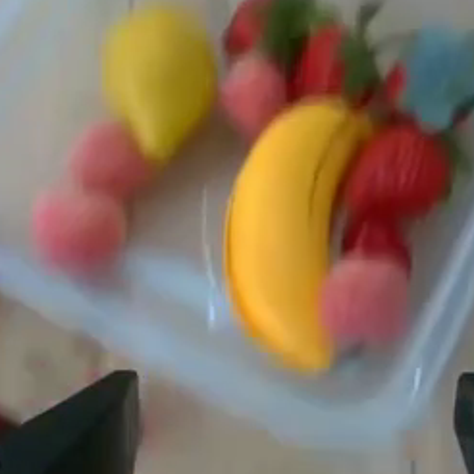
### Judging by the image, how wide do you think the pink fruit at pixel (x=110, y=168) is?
0.025 metres

